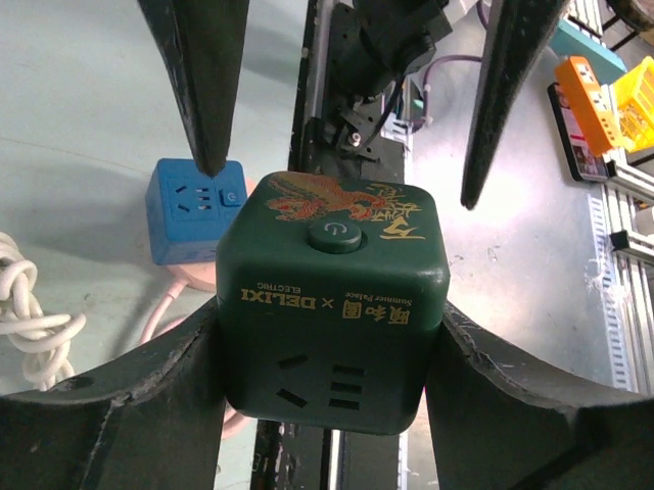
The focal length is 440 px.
1. Range to the spot at x=522, y=141, in mm? Tell me briefly.
I'd say 631 mm.
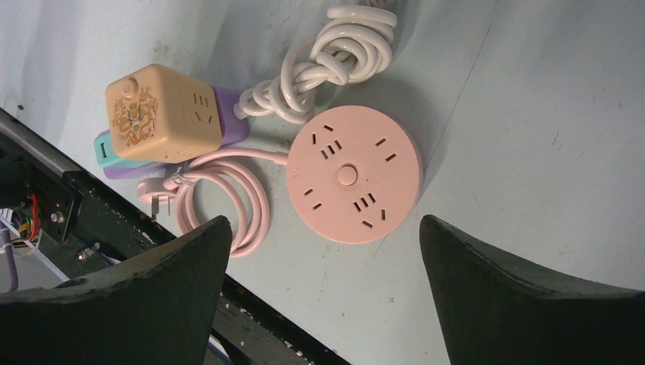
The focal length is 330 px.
2. Range to the spot at x=96, y=276, in mm? Tell me briefly.
I'd say 84 mm.
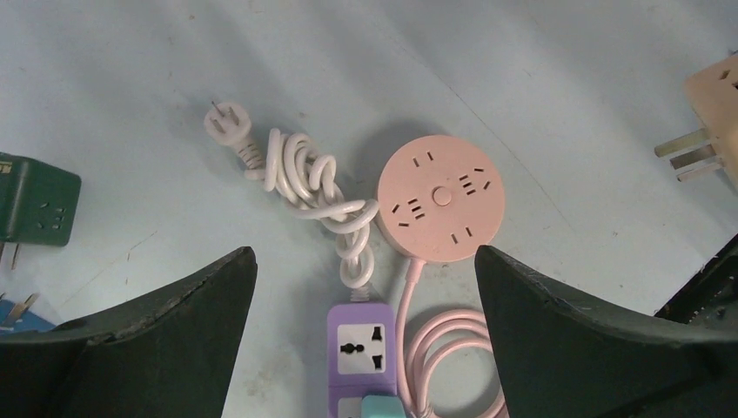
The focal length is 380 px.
3. Range to the spot at x=83, y=79, in mm? Tell me briefly.
I'd say 313 mm.
